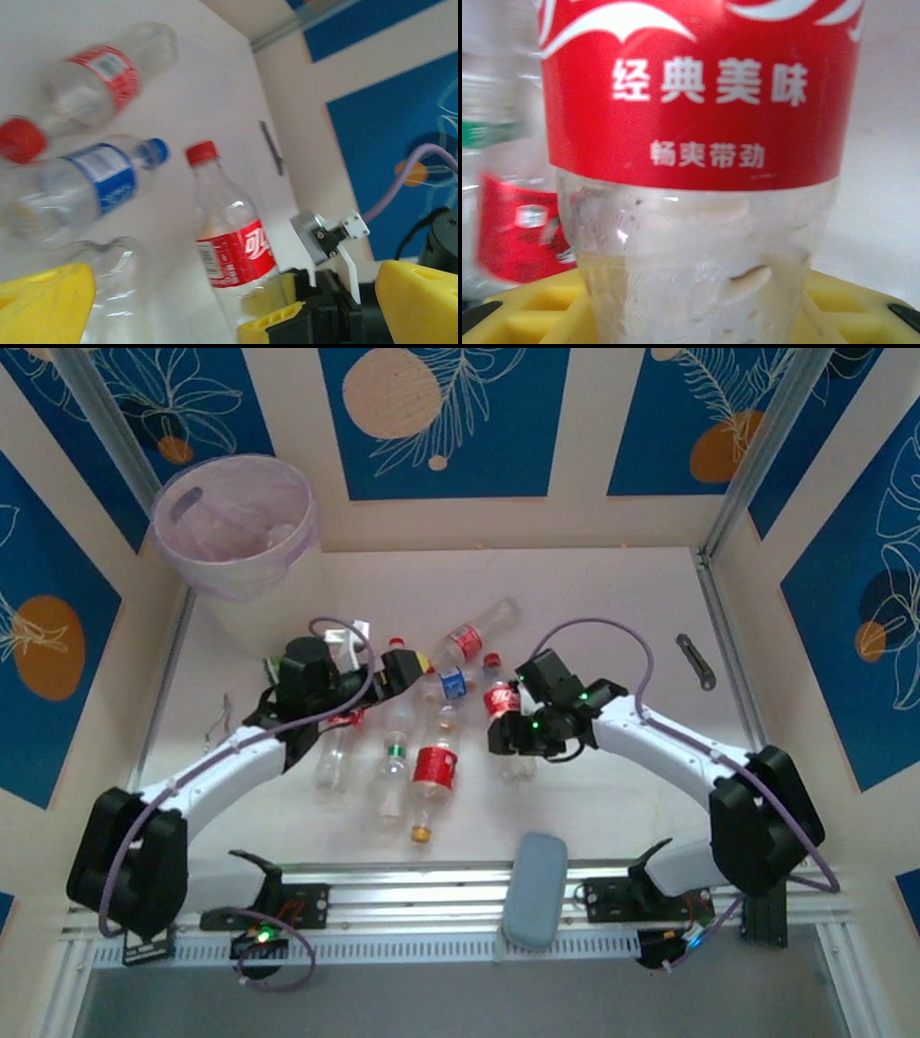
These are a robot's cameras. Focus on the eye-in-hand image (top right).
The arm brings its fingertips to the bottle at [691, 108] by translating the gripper 0 centimetres left, 6 centimetres up and 2 centimetres back.
